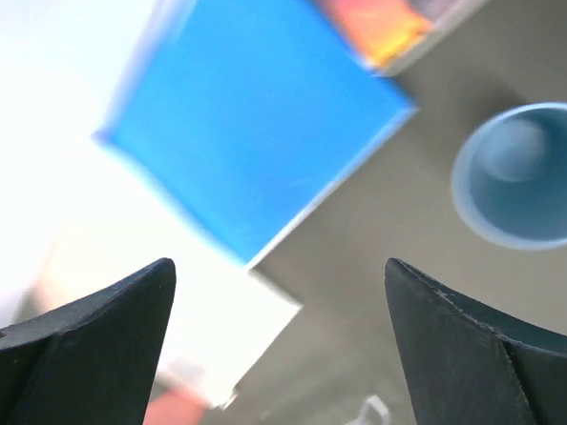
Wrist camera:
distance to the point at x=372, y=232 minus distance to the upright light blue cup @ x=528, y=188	7.7 centimeters
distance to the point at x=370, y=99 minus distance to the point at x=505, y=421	22.8 centimeters
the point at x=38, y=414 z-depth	6.8 centimeters
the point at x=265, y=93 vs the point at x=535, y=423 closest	the point at x=535, y=423
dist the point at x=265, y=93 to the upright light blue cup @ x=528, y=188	22.4 centimeters
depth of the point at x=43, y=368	6.8 centimeters
